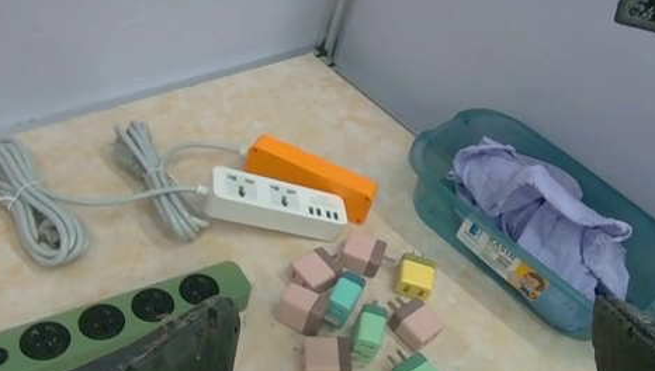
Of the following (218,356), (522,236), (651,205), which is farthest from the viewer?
(651,205)

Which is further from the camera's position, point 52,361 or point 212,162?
point 212,162

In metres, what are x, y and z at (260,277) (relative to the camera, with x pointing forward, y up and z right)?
(0.664, -0.100, -0.070)

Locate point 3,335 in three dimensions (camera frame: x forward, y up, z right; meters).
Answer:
(0.524, -0.123, -0.261)

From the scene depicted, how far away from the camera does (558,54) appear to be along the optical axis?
81.6 centimetres

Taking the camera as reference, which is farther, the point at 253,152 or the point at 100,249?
the point at 253,152

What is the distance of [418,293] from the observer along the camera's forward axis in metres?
0.69

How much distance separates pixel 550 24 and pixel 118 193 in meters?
0.59

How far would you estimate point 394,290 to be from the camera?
2.270 feet

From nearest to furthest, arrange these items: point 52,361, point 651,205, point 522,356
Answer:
point 52,361
point 522,356
point 651,205

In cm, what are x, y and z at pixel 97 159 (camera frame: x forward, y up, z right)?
(73.4, 2.8, -25.7)

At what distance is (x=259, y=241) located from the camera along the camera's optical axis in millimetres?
702

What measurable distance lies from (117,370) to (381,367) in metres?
0.55

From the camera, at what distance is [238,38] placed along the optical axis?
940 mm

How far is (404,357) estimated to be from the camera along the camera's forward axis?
62.0cm

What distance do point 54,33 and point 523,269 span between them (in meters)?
0.59

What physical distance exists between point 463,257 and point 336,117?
0.962ft

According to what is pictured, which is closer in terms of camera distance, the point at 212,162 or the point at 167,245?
the point at 167,245

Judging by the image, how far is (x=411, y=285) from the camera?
68.0 centimetres

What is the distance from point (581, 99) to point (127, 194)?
59.2 centimetres

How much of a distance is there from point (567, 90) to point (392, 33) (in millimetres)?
311

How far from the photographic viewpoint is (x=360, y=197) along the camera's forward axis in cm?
74.1

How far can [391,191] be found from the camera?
820 mm
